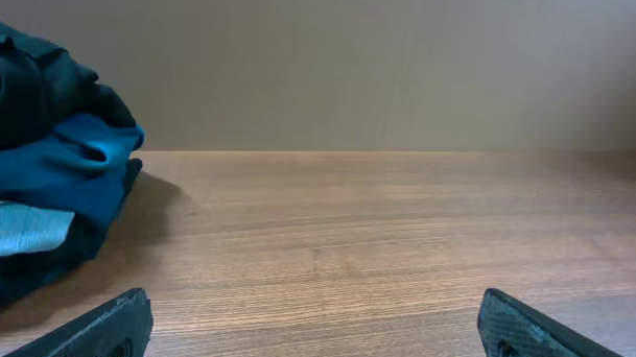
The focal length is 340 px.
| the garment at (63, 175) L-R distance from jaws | 22.8 centimetres to the left |
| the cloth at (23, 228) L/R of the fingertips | Left |
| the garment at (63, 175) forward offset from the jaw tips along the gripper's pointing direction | 20.2 centimetres |
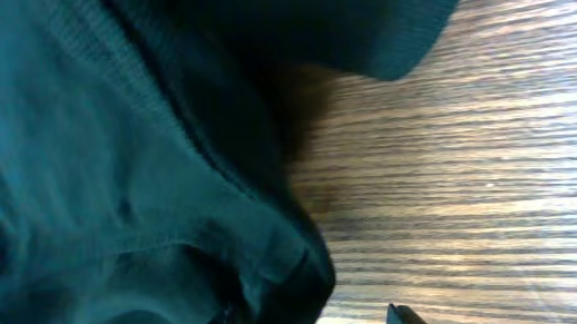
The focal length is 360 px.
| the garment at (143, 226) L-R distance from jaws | 7.2 centimetres to the left |
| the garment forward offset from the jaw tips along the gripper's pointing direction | 5.1 centimetres |
